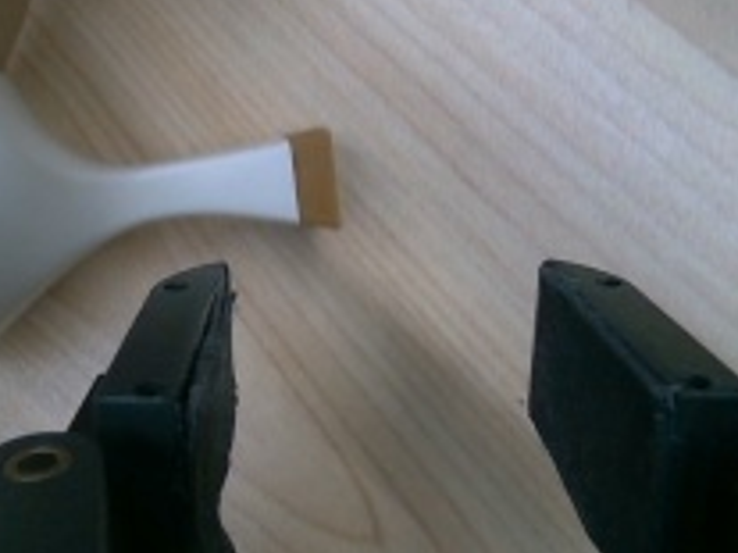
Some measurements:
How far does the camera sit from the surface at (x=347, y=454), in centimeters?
13.6cm.
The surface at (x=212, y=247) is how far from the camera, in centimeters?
13.7cm.
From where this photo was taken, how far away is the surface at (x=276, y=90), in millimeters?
138mm.
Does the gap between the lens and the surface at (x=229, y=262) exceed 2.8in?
Yes.
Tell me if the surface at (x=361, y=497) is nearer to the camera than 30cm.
Yes.
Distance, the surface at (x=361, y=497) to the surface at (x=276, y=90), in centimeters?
7.4cm.
